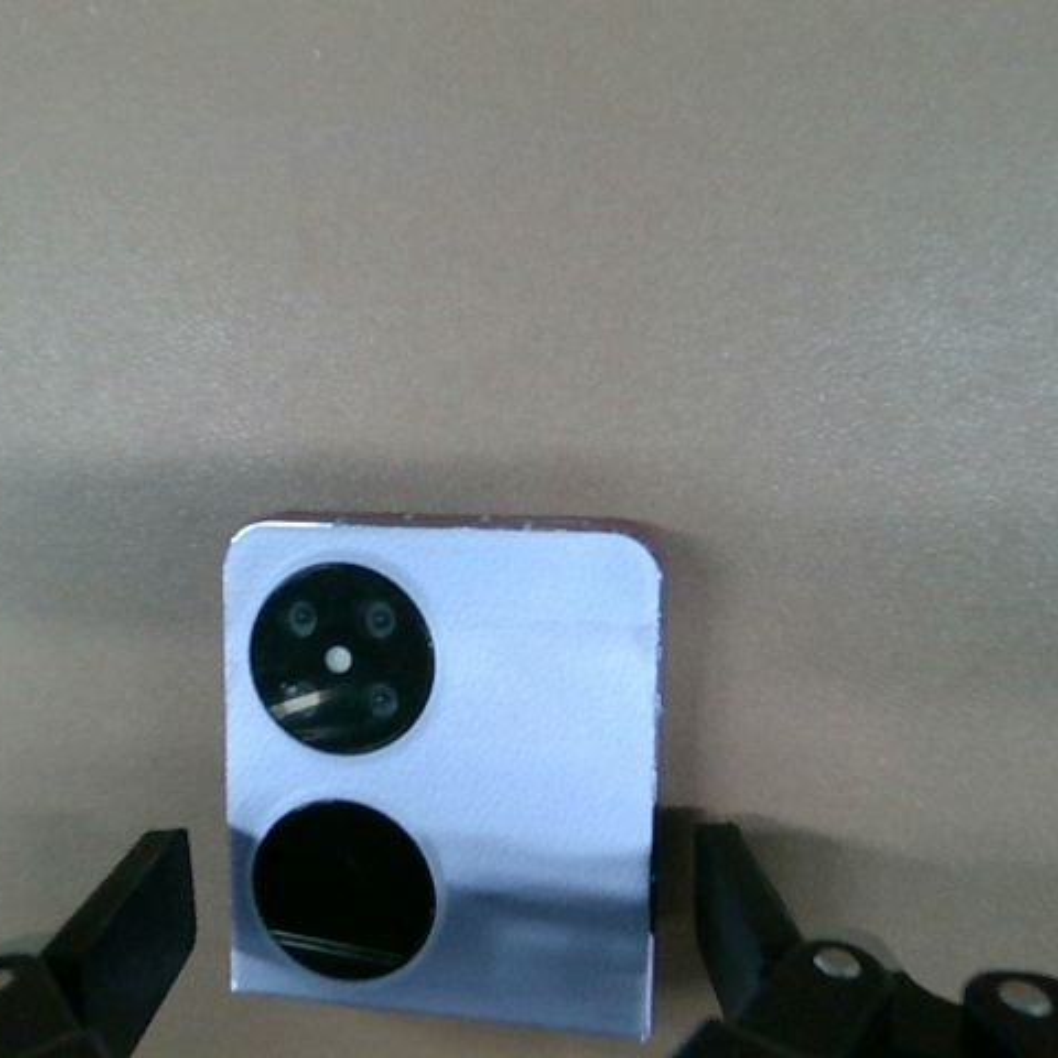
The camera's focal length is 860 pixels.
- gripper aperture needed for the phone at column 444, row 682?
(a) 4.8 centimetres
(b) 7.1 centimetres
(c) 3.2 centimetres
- (b)
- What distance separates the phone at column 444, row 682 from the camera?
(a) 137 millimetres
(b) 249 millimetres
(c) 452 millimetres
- (a)
